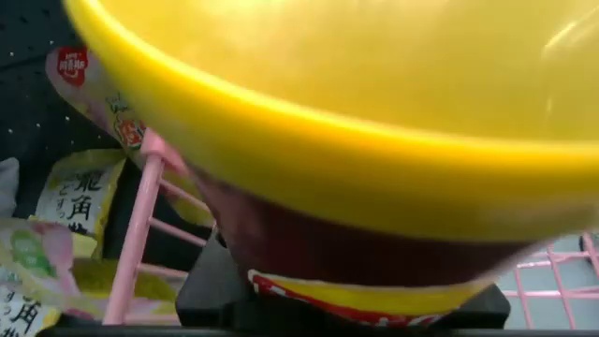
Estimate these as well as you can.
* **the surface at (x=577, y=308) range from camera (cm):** 30.3
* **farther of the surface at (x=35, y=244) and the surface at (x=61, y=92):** surface at (x=61, y=92)
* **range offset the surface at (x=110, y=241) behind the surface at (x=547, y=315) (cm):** 8.8
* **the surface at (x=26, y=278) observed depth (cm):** 20.1
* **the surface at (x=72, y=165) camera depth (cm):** 45.3
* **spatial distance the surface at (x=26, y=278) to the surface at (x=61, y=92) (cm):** 16.1
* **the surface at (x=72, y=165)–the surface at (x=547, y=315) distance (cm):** 61.7
